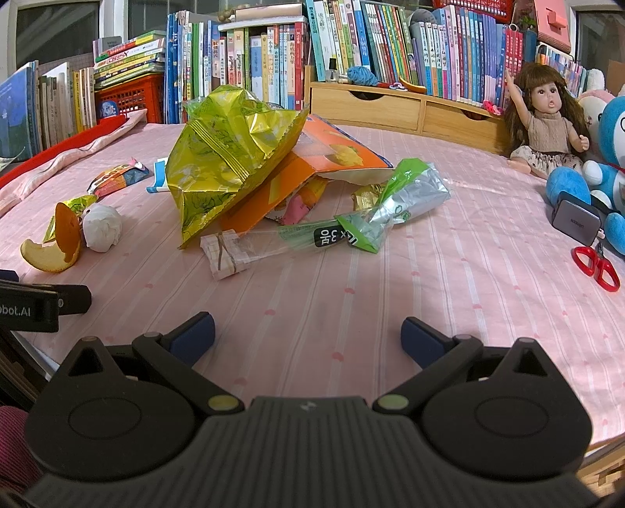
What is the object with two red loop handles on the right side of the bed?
A pair of scissors.

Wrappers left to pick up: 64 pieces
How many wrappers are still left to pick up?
There are 64 pieces left to pick up.

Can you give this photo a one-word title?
Clutter

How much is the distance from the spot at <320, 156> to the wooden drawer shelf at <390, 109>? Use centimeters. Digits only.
42

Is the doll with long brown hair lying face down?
No, it's sitting up.

